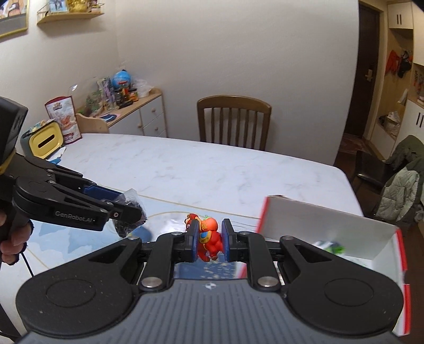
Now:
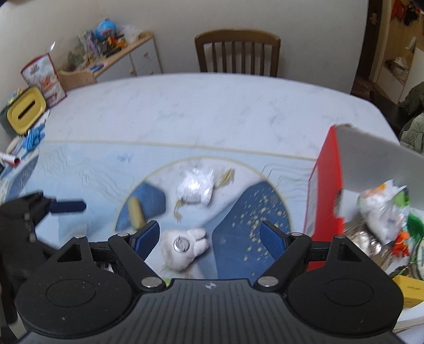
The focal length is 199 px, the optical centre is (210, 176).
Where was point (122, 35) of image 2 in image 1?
[135, 89]
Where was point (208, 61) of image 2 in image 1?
[207, 124]
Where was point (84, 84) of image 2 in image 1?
[98, 131]
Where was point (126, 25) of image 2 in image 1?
[139, 79]
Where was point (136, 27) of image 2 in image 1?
[148, 83]
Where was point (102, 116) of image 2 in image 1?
[111, 166]
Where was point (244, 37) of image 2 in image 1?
[240, 104]
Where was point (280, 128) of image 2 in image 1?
[245, 194]
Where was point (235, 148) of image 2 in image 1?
[207, 208]
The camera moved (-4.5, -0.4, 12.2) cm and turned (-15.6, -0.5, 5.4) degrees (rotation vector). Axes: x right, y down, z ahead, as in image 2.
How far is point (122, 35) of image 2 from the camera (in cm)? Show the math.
In image 1: (135, 89)
Lens distortion: too large to triangulate
Estimated depth ≈ 82.1 cm
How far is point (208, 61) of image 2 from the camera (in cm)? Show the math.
In image 1: (207, 124)
Lens distortion: too large to triangulate
Estimated depth ≈ 100.0 cm
